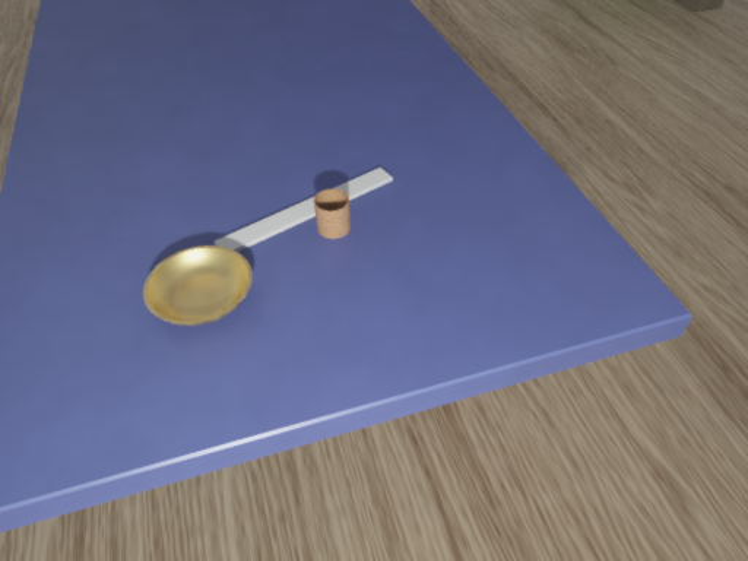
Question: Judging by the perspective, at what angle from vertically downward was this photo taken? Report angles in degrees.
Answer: 43

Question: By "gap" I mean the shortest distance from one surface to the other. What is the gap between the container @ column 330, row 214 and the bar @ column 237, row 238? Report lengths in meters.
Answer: 0.01

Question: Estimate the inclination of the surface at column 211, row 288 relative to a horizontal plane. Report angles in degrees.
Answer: 0

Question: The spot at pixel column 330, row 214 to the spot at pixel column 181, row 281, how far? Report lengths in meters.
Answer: 0.14

